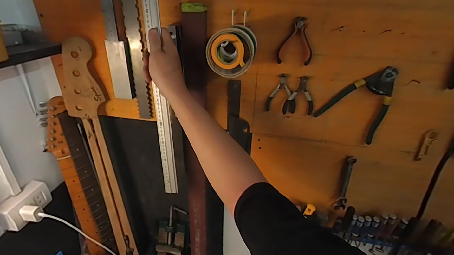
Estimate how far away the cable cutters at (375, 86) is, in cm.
56.3
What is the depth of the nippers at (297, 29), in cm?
52.4
